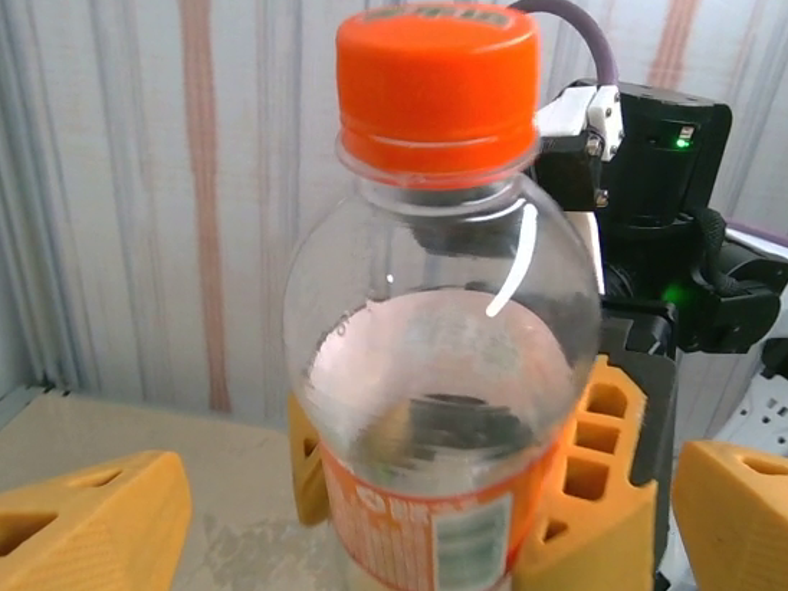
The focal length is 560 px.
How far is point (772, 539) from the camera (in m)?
0.068
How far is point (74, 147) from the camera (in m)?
0.700
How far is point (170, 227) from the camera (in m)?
0.736
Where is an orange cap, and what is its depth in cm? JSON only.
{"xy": [436, 82], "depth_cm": 7.4}
